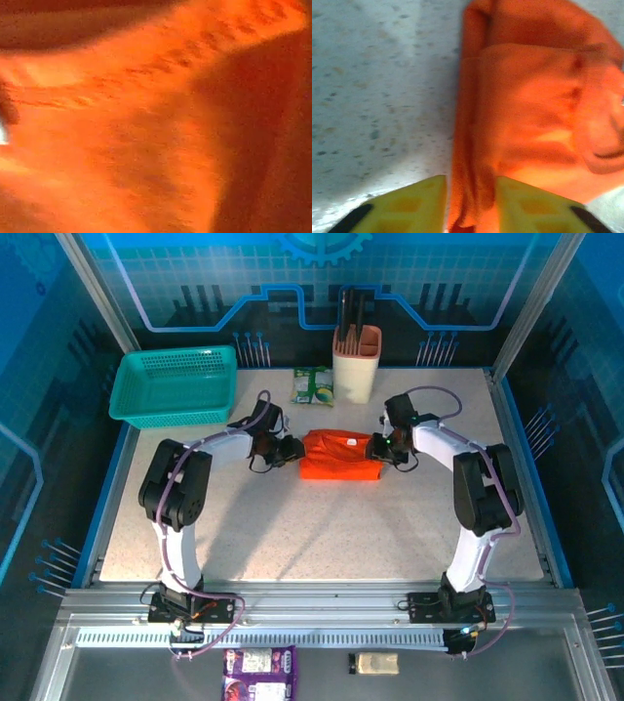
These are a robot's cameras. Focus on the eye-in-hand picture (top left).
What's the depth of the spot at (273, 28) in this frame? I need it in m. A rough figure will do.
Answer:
0.09 m.
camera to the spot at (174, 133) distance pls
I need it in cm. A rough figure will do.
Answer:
10 cm.
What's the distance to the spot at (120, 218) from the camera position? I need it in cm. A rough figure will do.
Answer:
11 cm.
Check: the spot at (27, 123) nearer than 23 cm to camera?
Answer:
Yes.
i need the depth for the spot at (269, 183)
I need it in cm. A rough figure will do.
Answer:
8 cm.
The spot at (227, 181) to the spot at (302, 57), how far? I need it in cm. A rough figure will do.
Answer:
3 cm.
